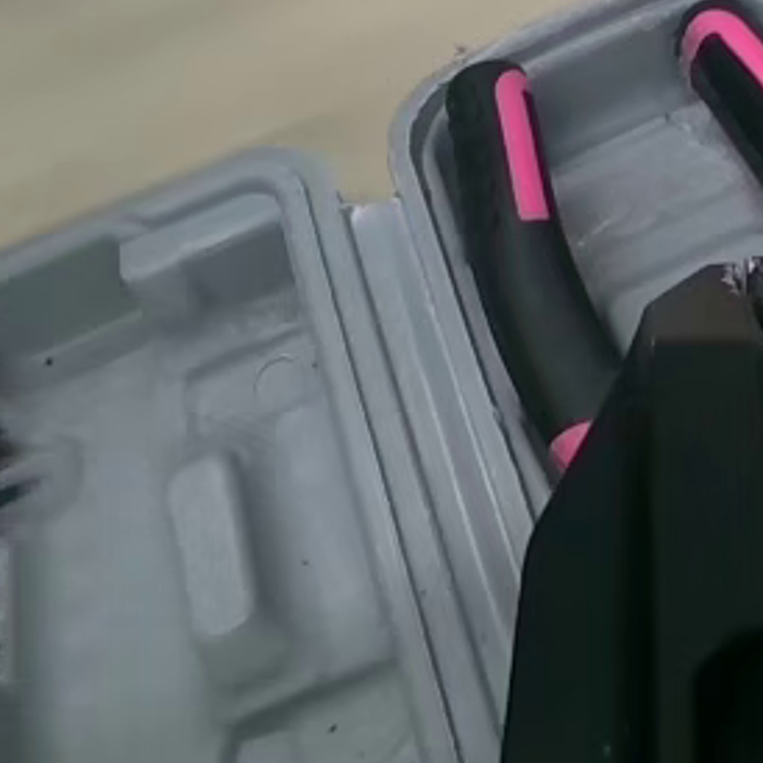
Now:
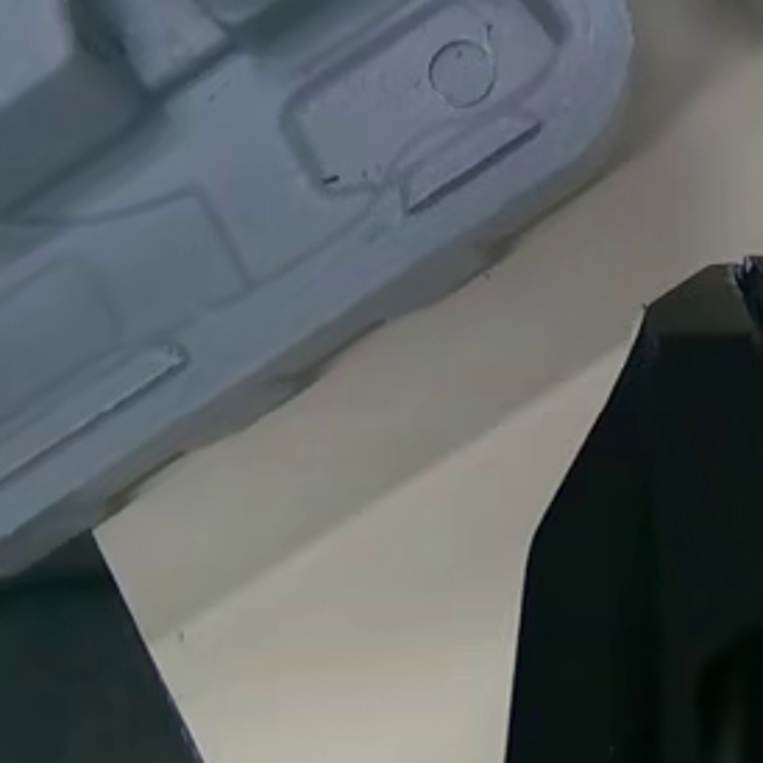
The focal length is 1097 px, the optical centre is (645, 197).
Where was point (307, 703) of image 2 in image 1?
out of view
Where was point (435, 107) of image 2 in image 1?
out of view
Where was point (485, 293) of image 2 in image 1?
out of view
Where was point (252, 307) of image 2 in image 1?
out of view
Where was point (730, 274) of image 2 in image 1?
on the gripper
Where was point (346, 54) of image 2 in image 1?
out of view
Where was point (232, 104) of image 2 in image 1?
out of view
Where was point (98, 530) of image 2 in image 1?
out of view
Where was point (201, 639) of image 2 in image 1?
out of view
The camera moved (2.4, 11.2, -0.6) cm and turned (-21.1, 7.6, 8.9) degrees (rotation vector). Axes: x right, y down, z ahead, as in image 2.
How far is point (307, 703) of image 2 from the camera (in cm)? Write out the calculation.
In image 1: out of view, so can't triangulate
Estimated depth ≈ 12.0 cm
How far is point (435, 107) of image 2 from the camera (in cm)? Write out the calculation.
In image 1: out of view, so can't triangulate
Estimated depth ≈ 12.0 cm
